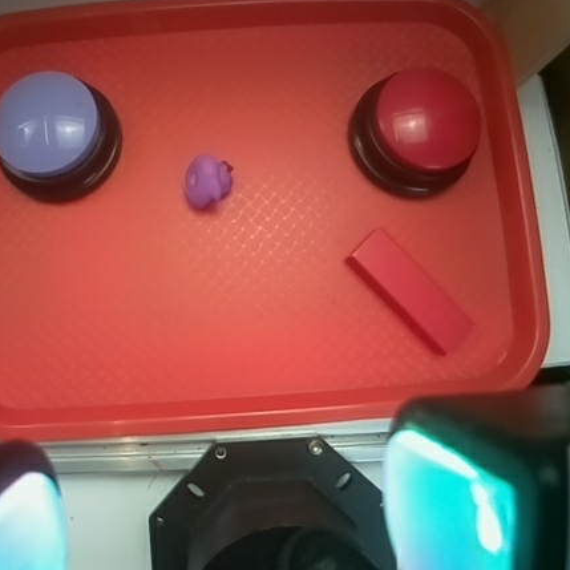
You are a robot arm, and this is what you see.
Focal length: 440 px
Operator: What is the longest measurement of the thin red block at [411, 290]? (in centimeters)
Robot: ~9.2 centimeters
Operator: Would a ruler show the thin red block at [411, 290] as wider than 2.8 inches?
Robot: no
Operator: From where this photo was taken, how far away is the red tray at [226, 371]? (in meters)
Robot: ~0.283 meters
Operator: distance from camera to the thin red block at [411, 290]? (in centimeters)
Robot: ~28.4 centimeters
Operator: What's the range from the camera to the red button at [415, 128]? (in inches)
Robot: ~10.8 inches
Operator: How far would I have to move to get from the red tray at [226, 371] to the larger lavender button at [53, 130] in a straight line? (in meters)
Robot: ~0.182 meters
